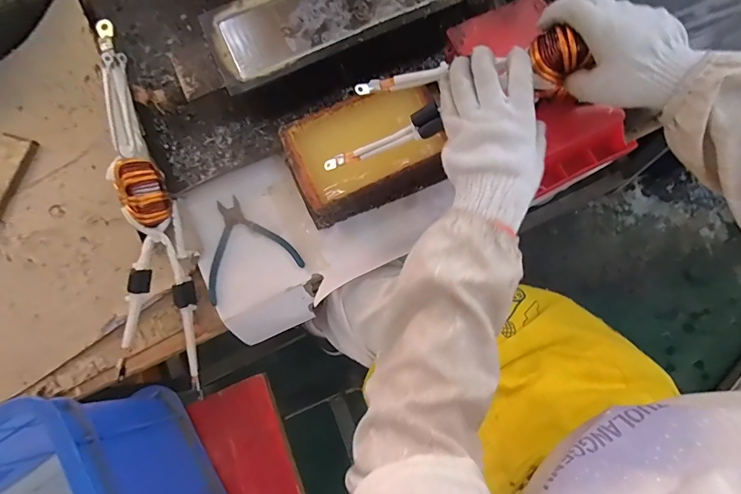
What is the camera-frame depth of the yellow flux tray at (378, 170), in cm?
54.6
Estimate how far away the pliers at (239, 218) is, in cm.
55.0
